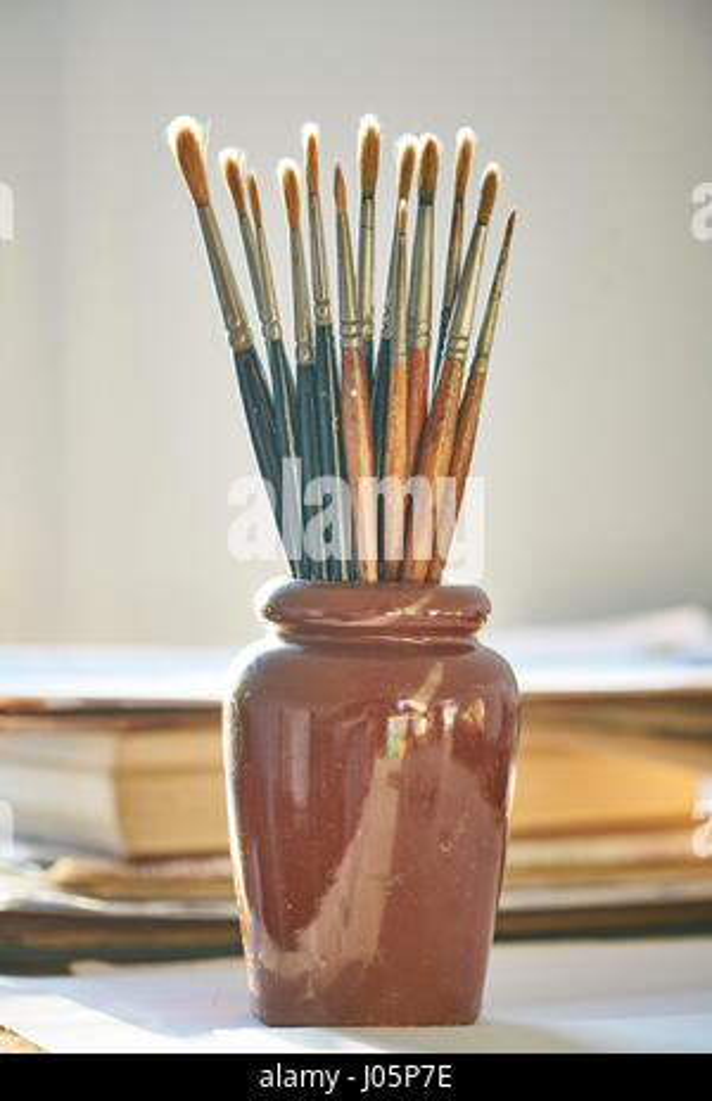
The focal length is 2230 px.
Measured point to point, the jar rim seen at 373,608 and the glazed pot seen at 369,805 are 5 cm apart.
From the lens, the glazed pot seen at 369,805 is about 55 cm away.
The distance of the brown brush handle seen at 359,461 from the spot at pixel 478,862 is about 11 cm.
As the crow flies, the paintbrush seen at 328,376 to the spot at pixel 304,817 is 11 cm.
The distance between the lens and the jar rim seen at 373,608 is 56 cm.
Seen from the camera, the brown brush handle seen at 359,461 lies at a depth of 57 cm.
